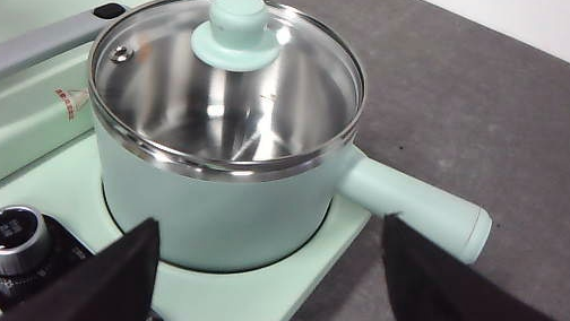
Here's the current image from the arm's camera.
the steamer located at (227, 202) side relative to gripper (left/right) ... Left.
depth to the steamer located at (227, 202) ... 252 millimetres.
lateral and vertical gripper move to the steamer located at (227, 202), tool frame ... 22 millimetres to the left, 61 millimetres down.
